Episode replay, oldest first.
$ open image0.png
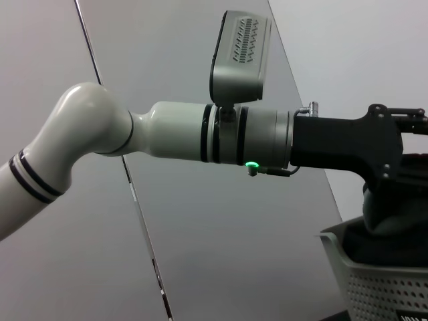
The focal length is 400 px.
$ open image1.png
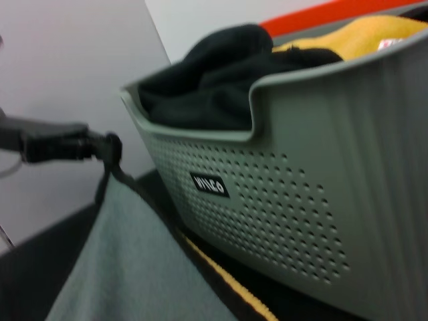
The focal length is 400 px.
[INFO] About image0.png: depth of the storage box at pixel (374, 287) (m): 0.441
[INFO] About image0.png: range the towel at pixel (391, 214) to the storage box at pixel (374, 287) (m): 0.094
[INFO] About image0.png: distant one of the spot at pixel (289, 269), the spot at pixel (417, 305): spot at pixel (289, 269)
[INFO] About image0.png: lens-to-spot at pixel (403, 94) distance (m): 0.654
